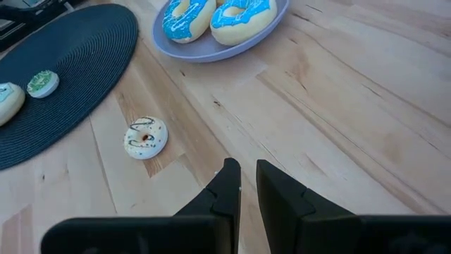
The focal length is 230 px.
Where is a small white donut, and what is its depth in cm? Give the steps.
Pixel: (146, 134)
Endpoints: (124, 137), (167, 137)
Apparent size = 167 - 124 = 43 px
Real size ≈ 4.6 cm
Distance = focal length × real size / apparent size = 230 × 4.6 / 43 = 24.6 cm
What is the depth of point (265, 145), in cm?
21.0
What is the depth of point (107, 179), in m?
0.243
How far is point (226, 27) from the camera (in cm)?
25.8
